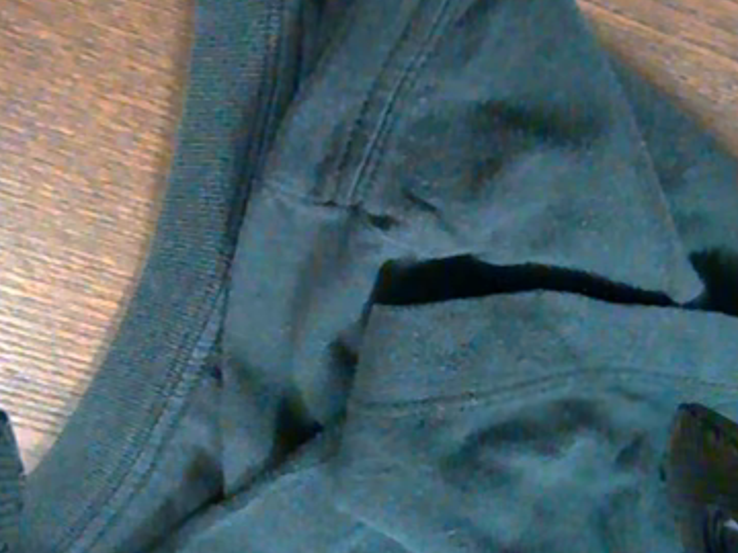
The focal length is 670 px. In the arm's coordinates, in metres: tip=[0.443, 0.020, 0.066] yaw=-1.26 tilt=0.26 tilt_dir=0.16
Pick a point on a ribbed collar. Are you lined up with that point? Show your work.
Ribbed collar: pixel (214, 146)
Going straight down, the gripper lands at: (335, 299)
Gap right in the image ≈ -0.028 m
Gap up in the image ≈ 0.035 m
Image right, in the arm's axes = (cos(yaw), sin(yaw)) = (cos(-1.26), sin(-1.26)) = (0.306, -0.952)
Image up, in the arm's axes = (-sin(yaw), cos(yaw)) = (0.952, 0.306)
Move = gap right × image right + gap up × image up = -0.028 × (0.306, -0.952) + 0.035 × (0.952, 0.306) = (0.025, 0.037) m
New position = tip + move = (0.443, 0.020) + (0.025, 0.037) = (0.468, 0.057) m
Length of the move = √(0.025² + 0.037²) = 0.045 m
Lined up (within 0.02 m)? 0.045 ≥ 0.02, so no
